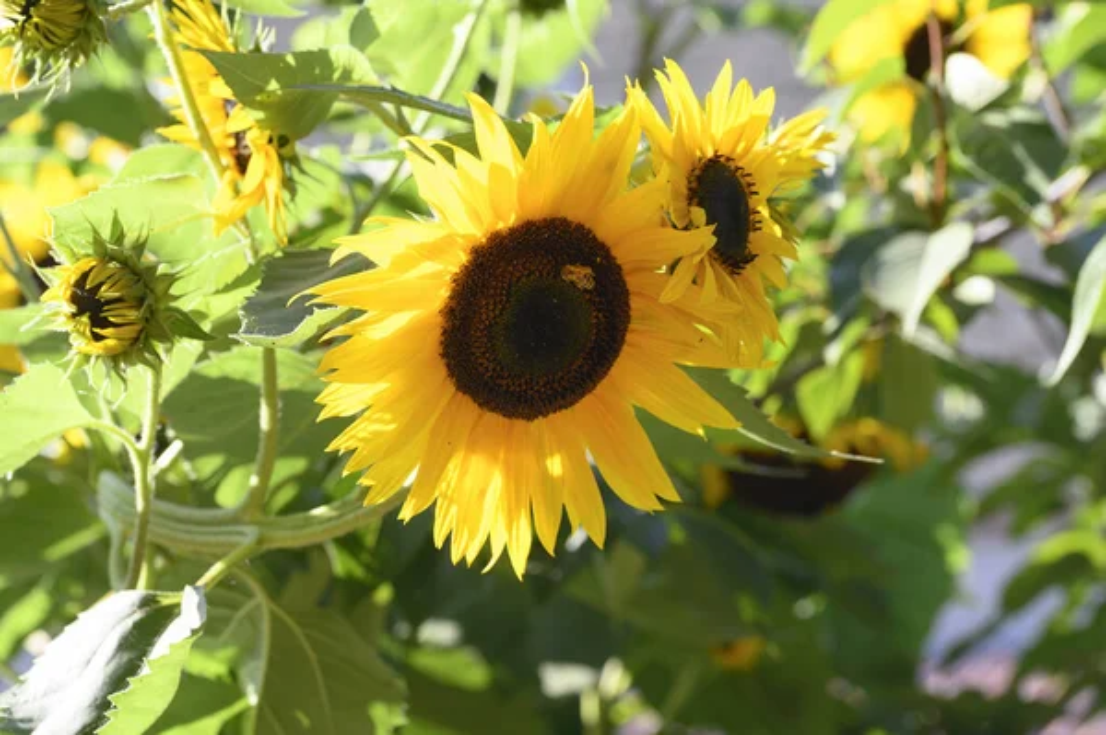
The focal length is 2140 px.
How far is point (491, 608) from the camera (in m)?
1.40
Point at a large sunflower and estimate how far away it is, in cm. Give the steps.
Pixel: (518, 338)
Edges: (459, 559), (588, 87)
Span in the image = sqrt((588 - 459)^2 + (559 - 87)^2) = 489 px
Physical span: about 19.0 cm
Distance = focal length * physical span / span in the image = 2140 * 19.0 / 489 = 83.1 cm
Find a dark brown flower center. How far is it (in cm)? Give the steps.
Pixel: (535, 319)
Edges: (480, 406), (590, 231)
Span in the image = sqrt((590 - 480)^2 + (406 - 231)^2) = 207 px
Physical span: about 8.2 cm
Distance = focal length * physical span / span in the image = 2140 * 8.2 / 207 = 84.8 cm
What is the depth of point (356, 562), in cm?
101.1
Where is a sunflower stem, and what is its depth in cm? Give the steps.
Pixel: (144, 483)
Edges: (135, 588), (155, 365)
Span in the image = sqrt((155 - 135)^2 + (588 - 365)^2) = 224 px
Physical span: about 9.0 cm
Distance = focal length * physical span / span in the image = 2140 * 9.0 / 224 = 86.0 cm
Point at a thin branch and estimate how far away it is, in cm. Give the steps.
Pixel: (939, 120)
Edges: (933, 13), (941, 223)
Span in the image = sqrt((941 - 933)^2 + (223 - 13)^2) = 210 px
Physical span: about 11.8 cm
Distance = focal length * physical span / span in the image = 2140 * 11.8 / 210 = 120.2 cm
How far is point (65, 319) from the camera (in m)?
0.78
